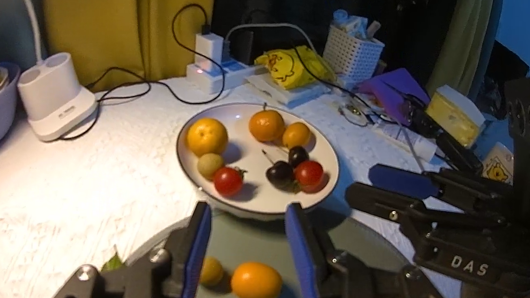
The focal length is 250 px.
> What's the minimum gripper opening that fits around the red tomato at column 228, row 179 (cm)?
2.7 cm.
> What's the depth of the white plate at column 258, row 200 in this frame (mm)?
238 mm.
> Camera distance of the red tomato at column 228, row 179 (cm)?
22.3 cm.
